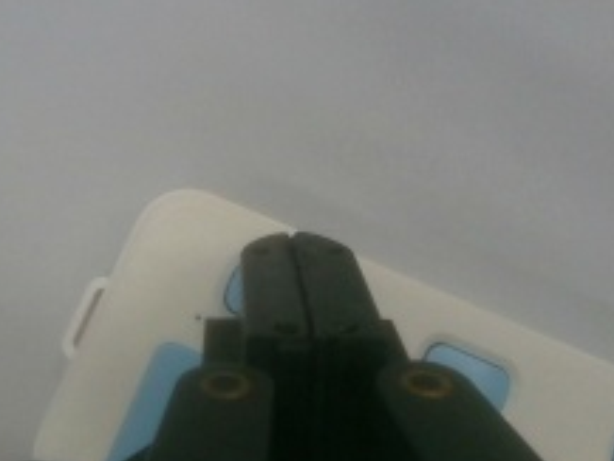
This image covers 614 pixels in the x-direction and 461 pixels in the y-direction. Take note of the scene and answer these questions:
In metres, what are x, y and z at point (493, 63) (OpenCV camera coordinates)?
(0.050, -0.045, 0.174)

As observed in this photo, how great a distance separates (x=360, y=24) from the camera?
171mm

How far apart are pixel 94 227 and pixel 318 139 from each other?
6.2 cm

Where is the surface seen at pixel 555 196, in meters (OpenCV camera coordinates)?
(0.065, -0.009, 0.170)

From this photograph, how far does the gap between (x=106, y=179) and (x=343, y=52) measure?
0.237ft

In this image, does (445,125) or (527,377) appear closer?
(527,377)

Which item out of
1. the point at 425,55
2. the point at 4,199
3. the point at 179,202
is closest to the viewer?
the point at 179,202

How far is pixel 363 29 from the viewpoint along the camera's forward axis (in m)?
0.17

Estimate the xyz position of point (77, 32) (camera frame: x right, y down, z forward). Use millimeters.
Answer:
(-62, -53, 160)

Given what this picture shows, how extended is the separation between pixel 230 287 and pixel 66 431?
0.143 ft

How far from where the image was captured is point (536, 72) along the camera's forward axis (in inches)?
6.90

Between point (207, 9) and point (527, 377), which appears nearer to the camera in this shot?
point (527, 377)

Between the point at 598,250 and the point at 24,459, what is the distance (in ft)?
0.51

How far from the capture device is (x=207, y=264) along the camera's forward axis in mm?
127

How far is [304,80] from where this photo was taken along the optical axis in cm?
16.6

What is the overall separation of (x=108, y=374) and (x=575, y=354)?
0.313 feet

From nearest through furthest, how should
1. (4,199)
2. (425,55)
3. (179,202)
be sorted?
1. (179,202)
2. (4,199)
3. (425,55)

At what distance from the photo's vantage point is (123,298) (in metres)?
0.12

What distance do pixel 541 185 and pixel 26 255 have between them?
0.14 metres

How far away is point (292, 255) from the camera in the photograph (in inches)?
4.16

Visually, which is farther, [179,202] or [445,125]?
[445,125]

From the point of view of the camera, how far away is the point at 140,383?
120 millimetres

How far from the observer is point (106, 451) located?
4.59 inches
